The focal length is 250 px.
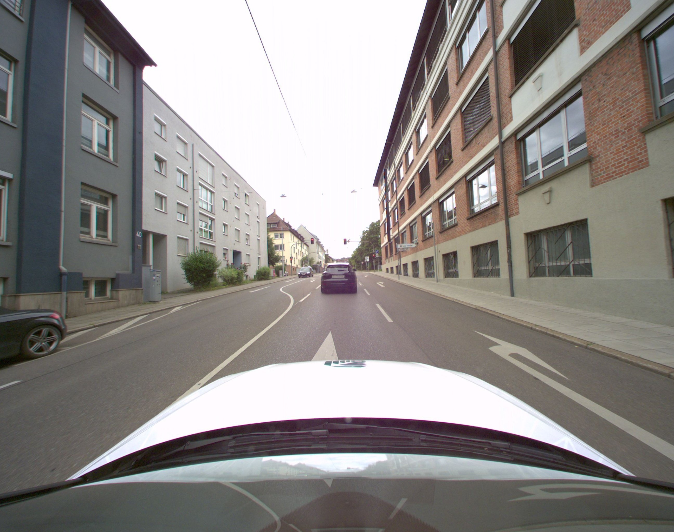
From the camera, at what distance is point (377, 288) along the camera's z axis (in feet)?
51.6

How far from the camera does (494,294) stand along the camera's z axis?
10374mm

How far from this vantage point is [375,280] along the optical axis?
24120mm

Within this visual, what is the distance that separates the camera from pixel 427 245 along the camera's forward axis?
1984 centimetres

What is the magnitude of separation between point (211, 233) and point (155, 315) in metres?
17.0

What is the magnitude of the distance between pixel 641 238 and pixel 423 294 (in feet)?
24.8

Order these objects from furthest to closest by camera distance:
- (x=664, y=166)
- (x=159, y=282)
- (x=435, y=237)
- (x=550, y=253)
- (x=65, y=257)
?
(x=435, y=237) → (x=159, y=282) → (x=65, y=257) → (x=550, y=253) → (x=664, y=166)

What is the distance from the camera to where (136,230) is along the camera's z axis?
41.5ft

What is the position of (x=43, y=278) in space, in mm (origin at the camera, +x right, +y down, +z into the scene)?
(-10237, 473, 8666)

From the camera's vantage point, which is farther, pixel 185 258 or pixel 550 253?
pixel 185 258

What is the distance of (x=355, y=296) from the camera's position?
476 inches

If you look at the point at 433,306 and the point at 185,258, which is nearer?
the point at 433,306

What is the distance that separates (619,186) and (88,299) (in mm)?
17845

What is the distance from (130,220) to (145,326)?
7.66m

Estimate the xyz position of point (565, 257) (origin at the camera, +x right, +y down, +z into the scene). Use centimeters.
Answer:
(683, -21, 768)

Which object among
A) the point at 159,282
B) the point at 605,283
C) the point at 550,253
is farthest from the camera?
the point at 159,282

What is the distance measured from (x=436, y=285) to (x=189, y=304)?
13.9 m

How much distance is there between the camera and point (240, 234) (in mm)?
31717

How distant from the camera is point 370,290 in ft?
48.2

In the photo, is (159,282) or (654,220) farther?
(159,282)

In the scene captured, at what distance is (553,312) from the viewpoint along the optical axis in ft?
22.3

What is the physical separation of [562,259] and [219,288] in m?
21.3

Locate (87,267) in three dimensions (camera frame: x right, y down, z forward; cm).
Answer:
(-1038, 12, 1030)
